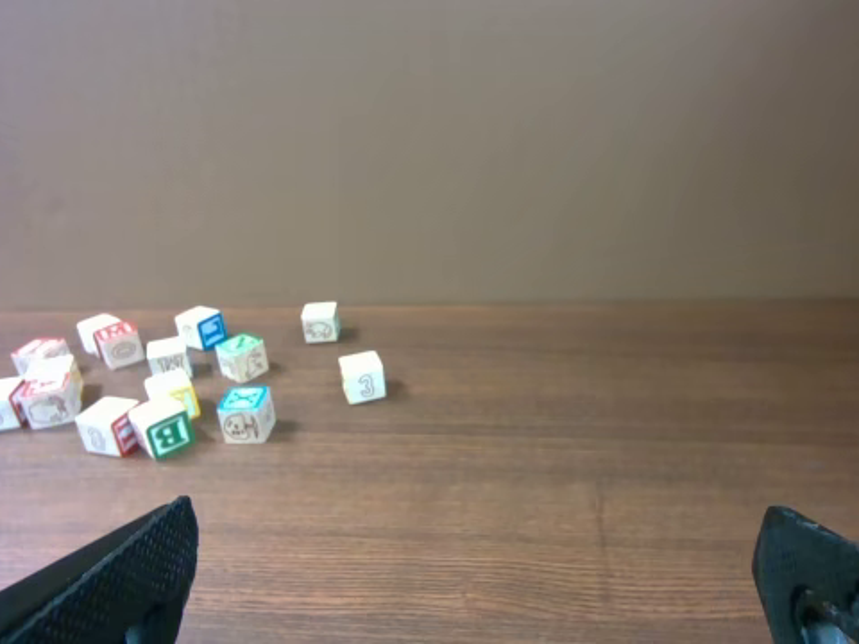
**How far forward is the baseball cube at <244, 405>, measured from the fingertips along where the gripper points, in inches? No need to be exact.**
About 11 in, forward only.

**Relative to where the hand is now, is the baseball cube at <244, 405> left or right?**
Left for the baseball cube at <244, 405>.

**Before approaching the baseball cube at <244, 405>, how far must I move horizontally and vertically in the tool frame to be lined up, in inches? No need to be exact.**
Move 7 in left and 6 in down.

